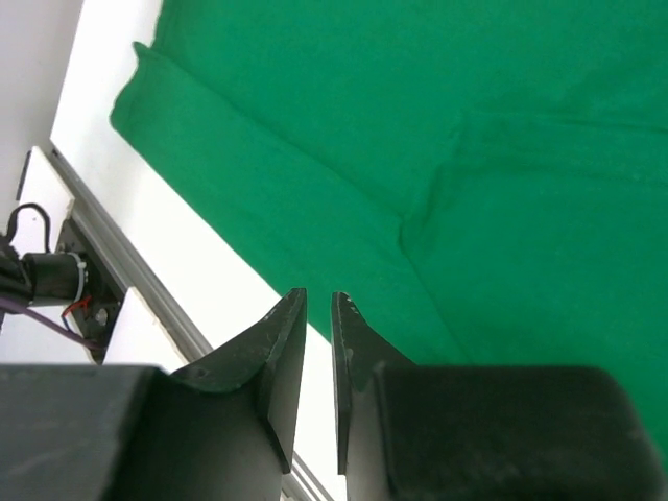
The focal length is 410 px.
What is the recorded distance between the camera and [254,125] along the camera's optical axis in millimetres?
335

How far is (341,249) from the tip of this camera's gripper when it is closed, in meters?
0.125

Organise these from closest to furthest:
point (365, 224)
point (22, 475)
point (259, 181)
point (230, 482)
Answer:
1. point (22, 475)
2. point (230, 482)
3. point (365, 224)
4. point (259, 181)

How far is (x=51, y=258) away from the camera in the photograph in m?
0.477

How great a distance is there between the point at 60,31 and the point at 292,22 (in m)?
0.481

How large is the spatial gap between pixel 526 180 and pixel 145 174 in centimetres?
39.1

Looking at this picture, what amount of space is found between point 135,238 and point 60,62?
1.207 ft

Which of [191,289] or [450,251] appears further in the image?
[191,289]

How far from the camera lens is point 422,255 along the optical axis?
236 millimetres

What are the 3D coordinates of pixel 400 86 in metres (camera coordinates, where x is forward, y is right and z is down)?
(0.251, 0.041, -0.105)

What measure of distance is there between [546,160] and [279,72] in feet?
0.705

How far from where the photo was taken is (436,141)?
23.3 cm

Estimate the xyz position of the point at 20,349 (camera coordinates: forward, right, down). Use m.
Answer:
(0.698, -0.542, 0.160)

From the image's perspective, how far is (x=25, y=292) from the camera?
17.15 inches

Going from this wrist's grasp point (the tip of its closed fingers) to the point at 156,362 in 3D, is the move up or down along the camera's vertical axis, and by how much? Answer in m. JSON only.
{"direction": "down", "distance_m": 0.088}

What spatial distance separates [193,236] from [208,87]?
14.0cm

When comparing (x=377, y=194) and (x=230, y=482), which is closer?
(x=230, y=482)

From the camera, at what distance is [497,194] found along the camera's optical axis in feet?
0.690

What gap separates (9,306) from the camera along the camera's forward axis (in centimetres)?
42.3

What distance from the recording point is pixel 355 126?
0.270m

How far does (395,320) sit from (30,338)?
687 millimetres

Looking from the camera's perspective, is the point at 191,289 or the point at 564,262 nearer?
the point at 564,262

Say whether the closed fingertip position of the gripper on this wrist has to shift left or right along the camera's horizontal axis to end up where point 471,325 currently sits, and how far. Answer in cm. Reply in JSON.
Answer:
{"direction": "right", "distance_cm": 7.9}

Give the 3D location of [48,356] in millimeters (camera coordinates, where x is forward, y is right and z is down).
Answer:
(608, -430, 150)

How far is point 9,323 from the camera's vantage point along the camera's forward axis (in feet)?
2.441

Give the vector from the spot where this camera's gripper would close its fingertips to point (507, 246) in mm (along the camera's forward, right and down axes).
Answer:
(57, 94, -22)

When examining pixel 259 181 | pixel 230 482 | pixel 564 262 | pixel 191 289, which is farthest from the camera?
pixel 191 289
